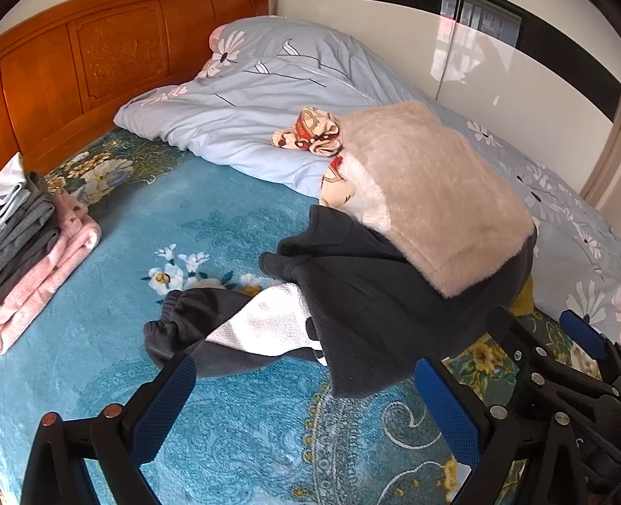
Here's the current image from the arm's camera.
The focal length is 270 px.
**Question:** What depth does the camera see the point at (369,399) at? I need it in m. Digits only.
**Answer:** 0.237

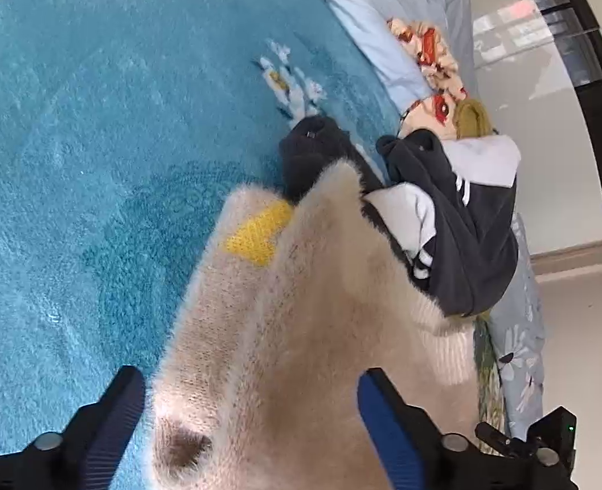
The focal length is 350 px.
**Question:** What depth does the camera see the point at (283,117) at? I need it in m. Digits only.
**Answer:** 0.296

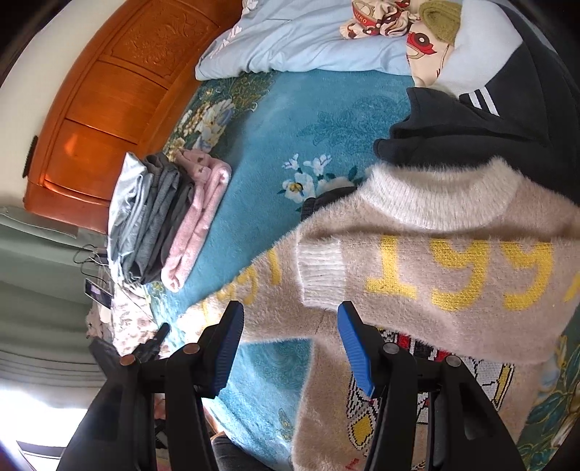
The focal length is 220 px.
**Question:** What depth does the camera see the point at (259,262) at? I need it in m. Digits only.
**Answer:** 0.315

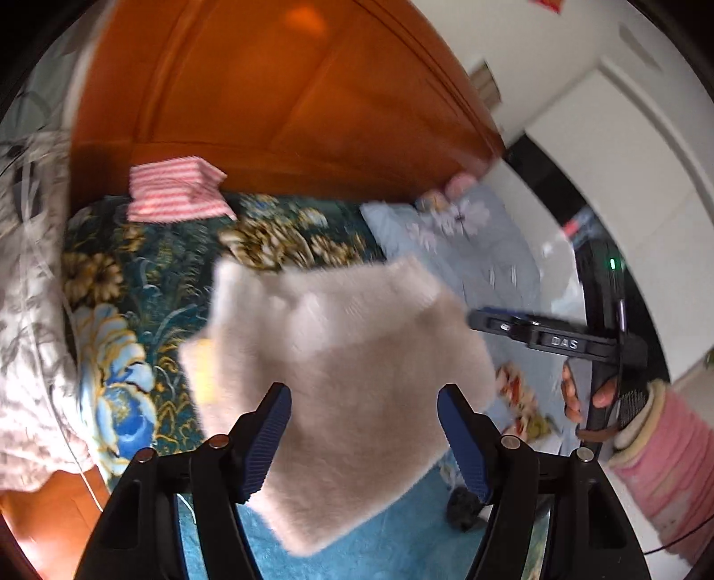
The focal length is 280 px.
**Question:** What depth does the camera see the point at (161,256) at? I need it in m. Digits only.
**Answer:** 0.345

